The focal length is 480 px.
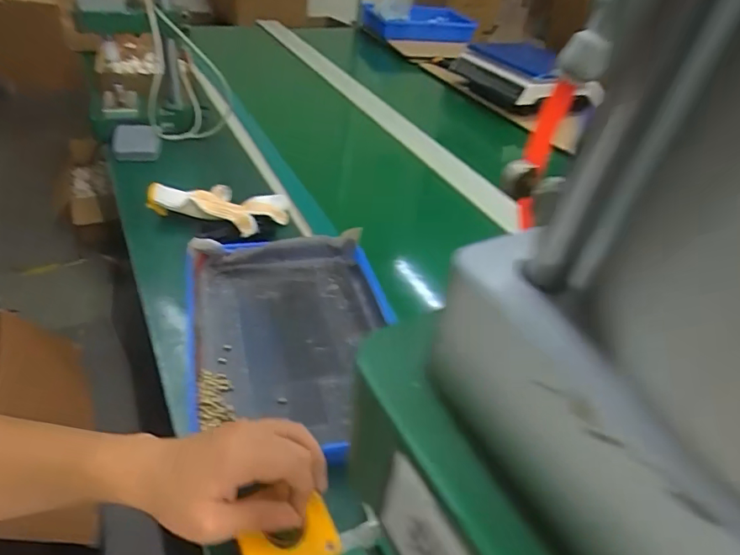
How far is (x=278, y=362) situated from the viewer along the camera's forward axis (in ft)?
1.801

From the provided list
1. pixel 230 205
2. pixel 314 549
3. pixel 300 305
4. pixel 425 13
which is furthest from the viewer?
pixel 425 13

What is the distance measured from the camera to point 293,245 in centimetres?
67.6

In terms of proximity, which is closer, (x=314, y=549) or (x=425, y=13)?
(x=314, y=549)

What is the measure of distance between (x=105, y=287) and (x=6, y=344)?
490 millimetres

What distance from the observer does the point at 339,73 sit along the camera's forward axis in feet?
4.379

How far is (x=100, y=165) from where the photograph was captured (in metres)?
1.779

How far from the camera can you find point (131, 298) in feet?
4.784

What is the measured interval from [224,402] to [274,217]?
33.7 centimetres

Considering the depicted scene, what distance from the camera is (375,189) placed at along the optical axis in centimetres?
172.2

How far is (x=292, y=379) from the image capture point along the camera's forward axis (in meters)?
0.534

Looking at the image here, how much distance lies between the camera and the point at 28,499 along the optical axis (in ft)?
1.159

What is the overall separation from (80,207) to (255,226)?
135.4 cm

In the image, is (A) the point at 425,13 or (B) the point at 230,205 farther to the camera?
(A) the point at 425,13

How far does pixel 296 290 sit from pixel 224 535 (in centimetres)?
35.5

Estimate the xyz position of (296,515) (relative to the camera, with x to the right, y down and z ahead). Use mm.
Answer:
(-51, 164, 330)

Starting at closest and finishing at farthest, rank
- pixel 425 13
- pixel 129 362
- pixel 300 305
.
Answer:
pixel 300 305, pixel 129 362, pixel 425 13

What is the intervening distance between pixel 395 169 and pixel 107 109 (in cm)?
88.6

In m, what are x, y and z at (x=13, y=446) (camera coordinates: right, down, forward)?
(-0.281, 0.133, 0.365)

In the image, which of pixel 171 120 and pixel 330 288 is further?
pixel 171 120

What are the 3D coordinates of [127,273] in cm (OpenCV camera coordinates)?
(-75.4, -1.2, 146.0)

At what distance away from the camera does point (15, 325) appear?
3.467ft

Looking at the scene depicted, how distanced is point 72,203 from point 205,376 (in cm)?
159.1
